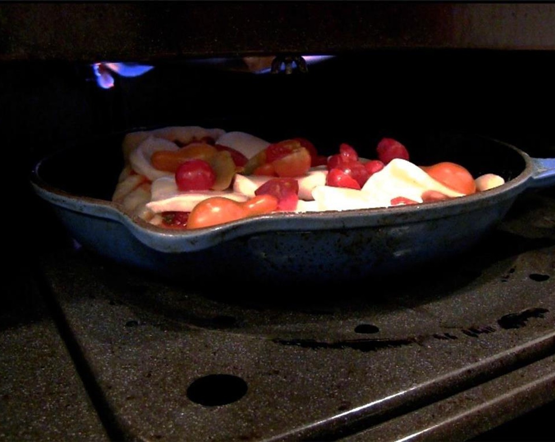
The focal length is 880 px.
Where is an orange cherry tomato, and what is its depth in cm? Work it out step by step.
Location: (228, 210)
Edge pixels: (189, 218), (276, 201)
Apparent size = √((276 − 189)² + (218 − 201)²) = 89 px
Physical size ≈ 4.2 cm
Distance from the camera = focal length × physical size / apparent size = 880 × 4.2 / 89 = 41.5 cm
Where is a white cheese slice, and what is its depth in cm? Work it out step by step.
Location: (403, 182)
Edge pixels: (366, 181), (462, 193)
Apparent size = √((462 − 366)² + (193 − 181)²) = 97 px
Physical size ≈ 5.1 cm
Distance from the camera = focal length × physical size / apparent size = 880 × 5.1 / 97 = 46.3 cm
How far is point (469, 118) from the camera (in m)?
0.58
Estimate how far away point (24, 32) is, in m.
0.36
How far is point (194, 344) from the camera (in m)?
0.39
